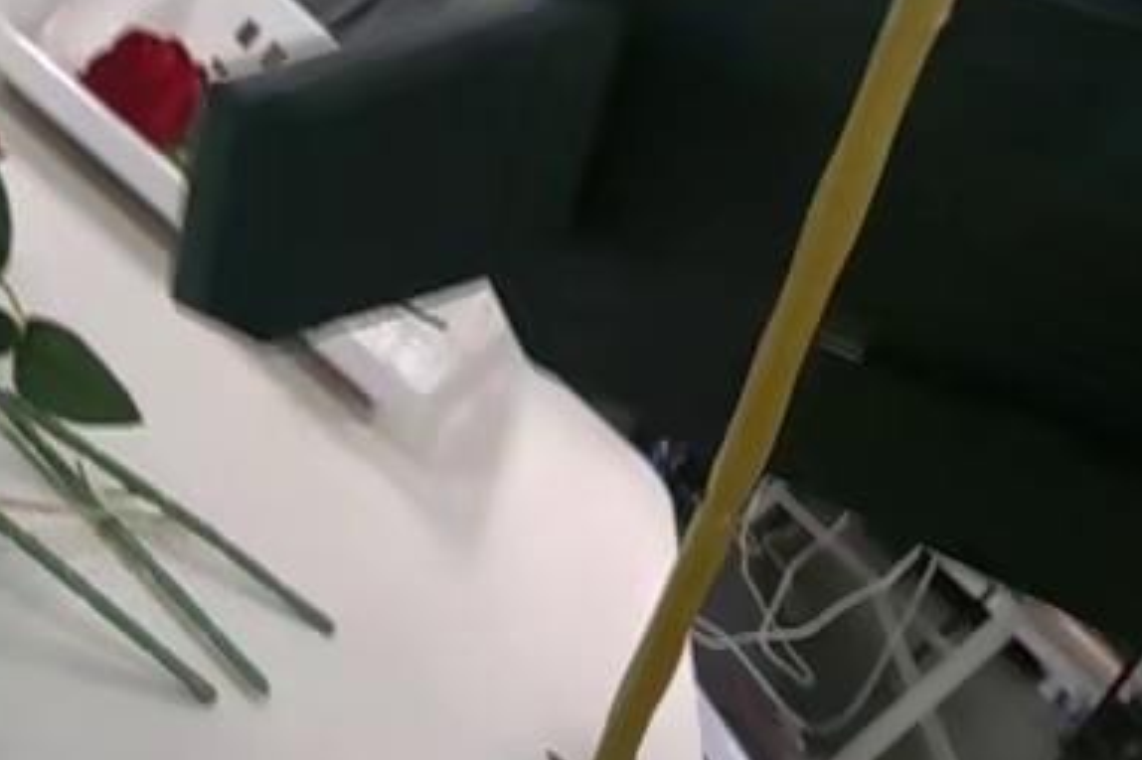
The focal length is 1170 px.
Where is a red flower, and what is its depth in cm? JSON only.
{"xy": [150, 87], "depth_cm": 68.1}
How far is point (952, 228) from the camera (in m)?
0.117
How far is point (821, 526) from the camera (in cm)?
434.7
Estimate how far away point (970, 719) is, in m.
3.619
